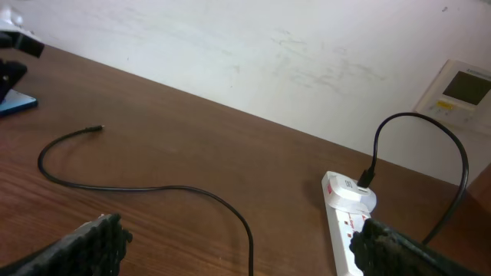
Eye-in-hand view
Horizontally, the white adapter at (350, 200) is offset from the gripper to the right.
The white adapter at (350, 200) is at a depth of 35.1 centimetres.
